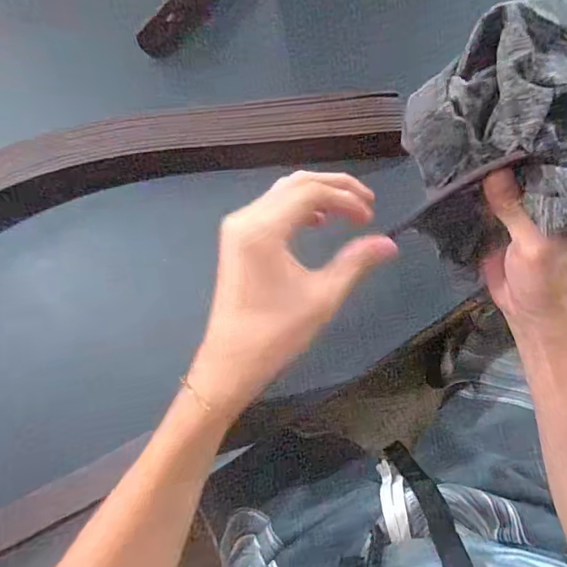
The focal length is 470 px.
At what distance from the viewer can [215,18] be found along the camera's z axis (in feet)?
1.996

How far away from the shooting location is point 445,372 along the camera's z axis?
0.611 m

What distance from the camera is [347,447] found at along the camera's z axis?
0.580 metres

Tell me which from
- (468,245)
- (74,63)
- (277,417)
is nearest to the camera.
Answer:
(468,245)

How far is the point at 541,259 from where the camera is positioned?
0.256 meters

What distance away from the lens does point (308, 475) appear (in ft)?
1.866

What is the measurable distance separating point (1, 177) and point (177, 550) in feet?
1.389

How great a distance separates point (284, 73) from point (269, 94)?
3.5cm

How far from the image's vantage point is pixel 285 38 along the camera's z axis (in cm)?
62.9

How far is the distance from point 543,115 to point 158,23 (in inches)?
19.94

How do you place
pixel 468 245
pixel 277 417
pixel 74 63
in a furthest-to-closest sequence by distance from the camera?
pixel 74 63
pixel 277 417
pixel 468 245

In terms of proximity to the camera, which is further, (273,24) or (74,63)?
(74,63)

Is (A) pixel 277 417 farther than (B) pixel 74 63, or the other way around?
(B) pixel 74 63

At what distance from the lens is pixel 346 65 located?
0.642 meters

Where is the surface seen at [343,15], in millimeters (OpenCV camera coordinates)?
(86, -359, 622)

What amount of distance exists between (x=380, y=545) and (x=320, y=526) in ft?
0.309

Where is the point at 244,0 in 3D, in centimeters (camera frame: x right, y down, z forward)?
(-4.2, -35.9, 61.0)

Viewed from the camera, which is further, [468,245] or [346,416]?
[346,416]

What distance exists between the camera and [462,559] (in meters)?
0.369

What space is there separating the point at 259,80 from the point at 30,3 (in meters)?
0.421

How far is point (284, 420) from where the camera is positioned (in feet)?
1.955

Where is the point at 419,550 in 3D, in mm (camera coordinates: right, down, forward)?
(125, 239, 411)

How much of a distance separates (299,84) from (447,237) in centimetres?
41.7
